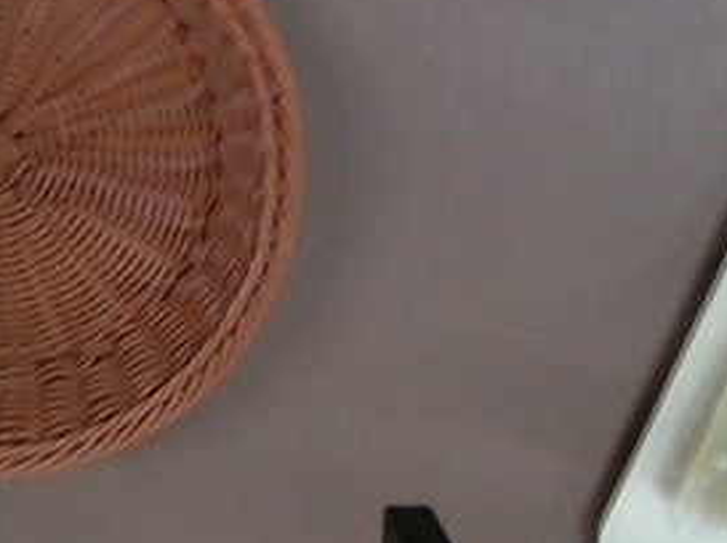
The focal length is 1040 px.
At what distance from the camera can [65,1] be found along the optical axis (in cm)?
45.1

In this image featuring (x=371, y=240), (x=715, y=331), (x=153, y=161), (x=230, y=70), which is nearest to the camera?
(x=230, y=70)

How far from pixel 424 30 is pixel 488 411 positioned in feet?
0.658

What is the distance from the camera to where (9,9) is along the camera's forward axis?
450 mm

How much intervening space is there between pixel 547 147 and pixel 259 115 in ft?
0.504

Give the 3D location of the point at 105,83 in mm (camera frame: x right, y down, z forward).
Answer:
(-120, -87, 465)

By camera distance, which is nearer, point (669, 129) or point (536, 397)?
point (669, 129)

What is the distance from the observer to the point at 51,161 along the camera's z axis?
18.64 inches

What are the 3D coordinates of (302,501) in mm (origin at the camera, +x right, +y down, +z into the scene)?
(-34, 120, 561)

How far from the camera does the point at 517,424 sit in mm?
562

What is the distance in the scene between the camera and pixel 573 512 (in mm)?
582

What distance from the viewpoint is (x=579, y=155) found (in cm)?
51.9

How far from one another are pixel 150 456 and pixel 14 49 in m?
0.222

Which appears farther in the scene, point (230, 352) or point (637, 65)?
point (637, 65)

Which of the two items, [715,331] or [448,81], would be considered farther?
[715,331]

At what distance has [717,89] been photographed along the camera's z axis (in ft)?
1.695

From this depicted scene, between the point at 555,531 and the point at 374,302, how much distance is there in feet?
0.540

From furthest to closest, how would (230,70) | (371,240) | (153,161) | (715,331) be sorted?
(715,331), (371,240), (153,161), (230,70)

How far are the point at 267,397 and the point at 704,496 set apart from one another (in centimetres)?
23.6

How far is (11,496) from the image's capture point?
1.771 feet

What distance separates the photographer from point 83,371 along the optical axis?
501mm

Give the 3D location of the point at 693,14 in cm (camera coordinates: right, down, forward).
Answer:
(15.6, -12.3, 50.3)

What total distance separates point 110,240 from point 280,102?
0.389ft
